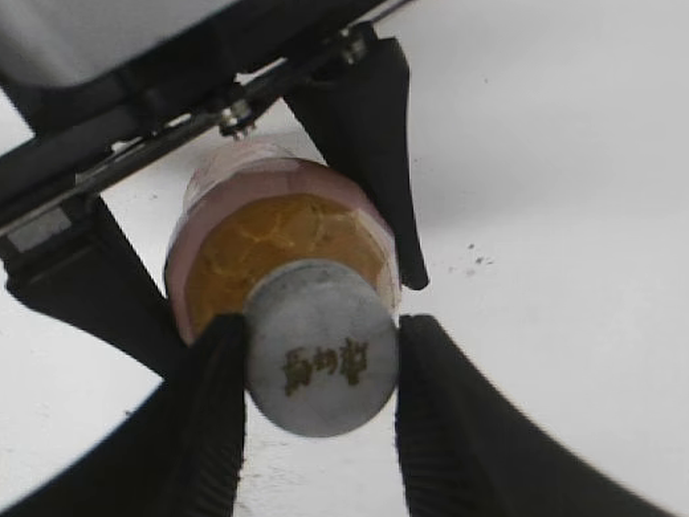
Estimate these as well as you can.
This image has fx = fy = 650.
Prompt: Of the point at (137,382) and the cap near (323,365), which has the smaller depth?
Response: cap near (323,365)

Prompt: How far away from the viewer does the point at (89,271) sit? I need it in inches. Just the number.
Response: 5.7

Prompt: closest to cam between the point at (391,483) and the point at (232,355)?
Response: point at (232,355)

Prompt: Find the real distance, not the image one, between the cap near (323,365) and the point at (89,271). I need it in inches. Just the number.
Response: 2.5

Prompt: Check which of the point at (587,404) and the point at (314,76) is farther from the camera.
Response: point at (587,404)

